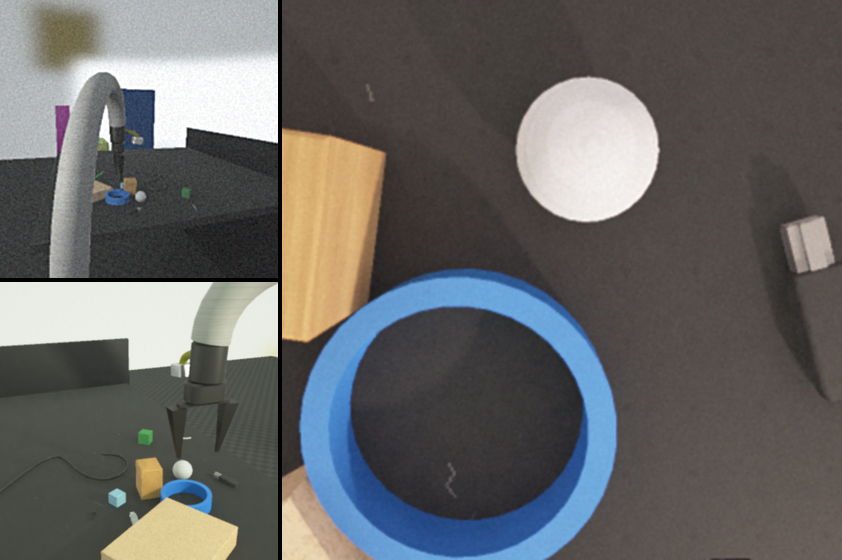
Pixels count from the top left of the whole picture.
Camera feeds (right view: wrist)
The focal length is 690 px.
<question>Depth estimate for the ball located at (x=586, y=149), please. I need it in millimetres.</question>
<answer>I'd say 178 millimetres.</answer>
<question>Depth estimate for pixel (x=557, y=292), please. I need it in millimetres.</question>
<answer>I'd say 222 millimetres.</answer>
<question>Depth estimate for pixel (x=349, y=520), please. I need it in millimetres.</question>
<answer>I'd say 203 millimetres.</answer>
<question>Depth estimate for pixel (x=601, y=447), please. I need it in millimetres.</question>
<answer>I'd say 204 millimetres.</answer>
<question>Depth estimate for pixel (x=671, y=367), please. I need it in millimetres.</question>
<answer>I'd say 226 millimetres.</answer>
